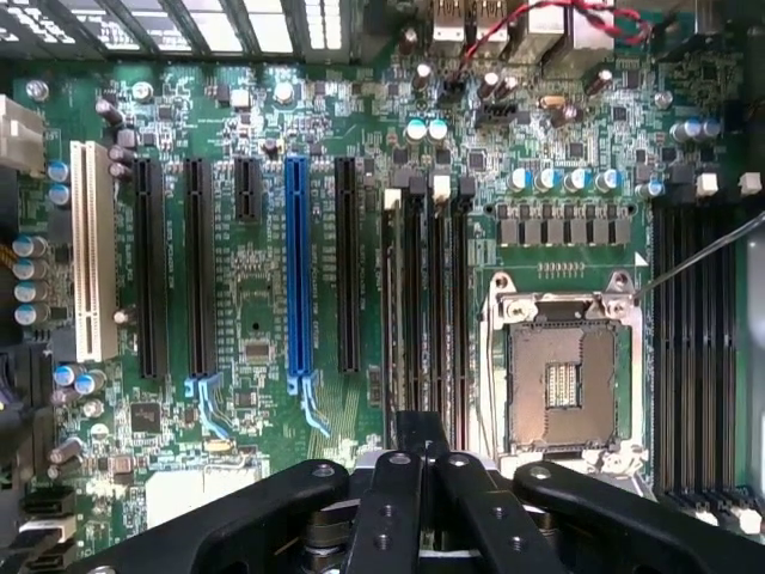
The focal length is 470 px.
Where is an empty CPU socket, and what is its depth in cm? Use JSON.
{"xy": [562, 383], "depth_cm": 21.1}
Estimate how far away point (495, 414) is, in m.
0.21
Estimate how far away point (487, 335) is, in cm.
19.0
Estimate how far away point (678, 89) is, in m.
0.21
